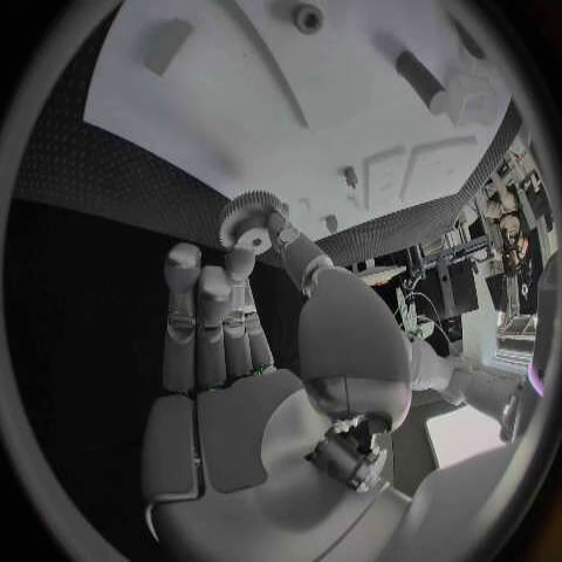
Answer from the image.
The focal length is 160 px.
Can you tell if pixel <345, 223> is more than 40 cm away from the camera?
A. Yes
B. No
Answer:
B.
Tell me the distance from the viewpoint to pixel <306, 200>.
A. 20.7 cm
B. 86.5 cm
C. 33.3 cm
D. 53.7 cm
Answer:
A.
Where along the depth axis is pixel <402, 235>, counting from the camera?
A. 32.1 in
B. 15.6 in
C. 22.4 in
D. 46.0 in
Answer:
B.
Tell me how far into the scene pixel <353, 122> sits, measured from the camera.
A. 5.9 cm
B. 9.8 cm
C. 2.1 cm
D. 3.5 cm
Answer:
B.
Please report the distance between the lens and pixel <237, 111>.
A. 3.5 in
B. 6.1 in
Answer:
A.
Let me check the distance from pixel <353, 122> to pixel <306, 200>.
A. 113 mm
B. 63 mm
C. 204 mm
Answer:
A.
